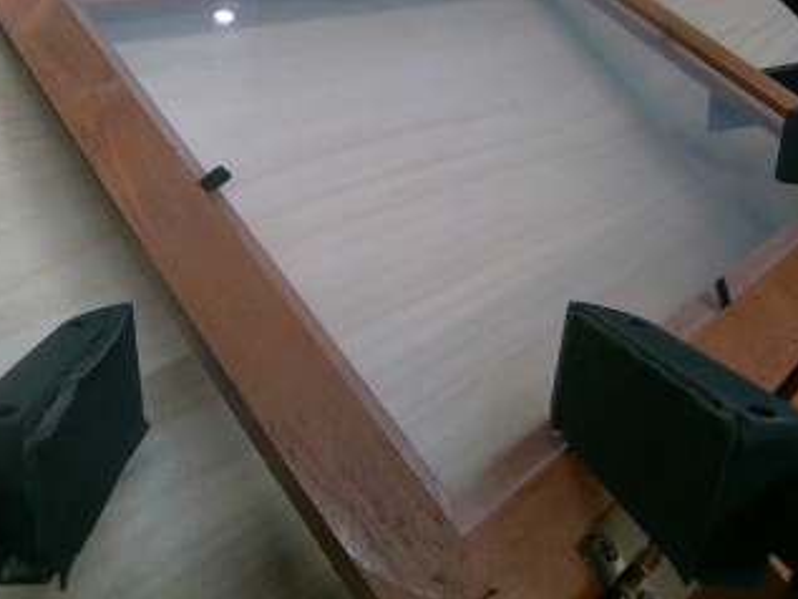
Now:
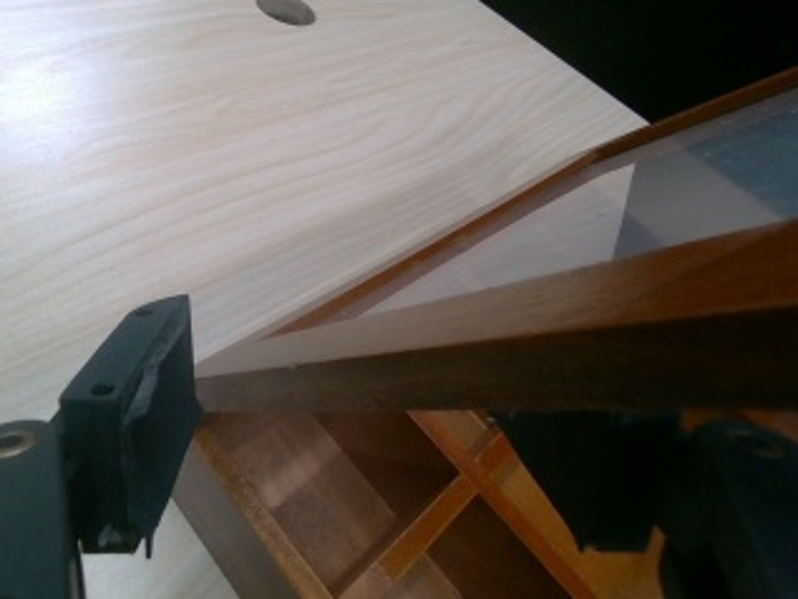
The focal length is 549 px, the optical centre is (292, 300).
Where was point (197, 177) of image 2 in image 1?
[323, 128]
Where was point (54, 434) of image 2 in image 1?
on the gripper
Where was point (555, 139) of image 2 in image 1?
hidden
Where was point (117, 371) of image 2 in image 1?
on the gripper
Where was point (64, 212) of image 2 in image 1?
hidden
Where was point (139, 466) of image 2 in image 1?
on the gripper
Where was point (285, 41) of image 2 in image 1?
out of view
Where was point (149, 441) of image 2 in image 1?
on the gripper
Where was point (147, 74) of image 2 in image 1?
out of view
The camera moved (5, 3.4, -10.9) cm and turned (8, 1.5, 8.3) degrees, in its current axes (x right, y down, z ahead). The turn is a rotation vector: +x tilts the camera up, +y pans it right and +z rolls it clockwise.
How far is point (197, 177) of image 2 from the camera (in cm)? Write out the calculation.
Match in image 1: (323, 128)
Lens distortion: small
With the camera's turn undone = (323, 128) rotated by (-8, -1.5, -8.3) degrees = (289, 207)
Shift in x = 289 − 197 = 92 px
Pixels from centre = 289 − 292 = -3 px
Depth = (focal length × move right − pixels from centre × move ahead) ÷ shift = (549 × 5 − (-3) × (-10.9)) ÷ 92 = (2745 − 32.7) ÷ 92 = 2712.3 ÷ 92 = 29.5 cm
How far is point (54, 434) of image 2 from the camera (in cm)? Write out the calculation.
Match in image 1: it moves with the camera, so can't triangulate
Depth ≈ 6.8 cm
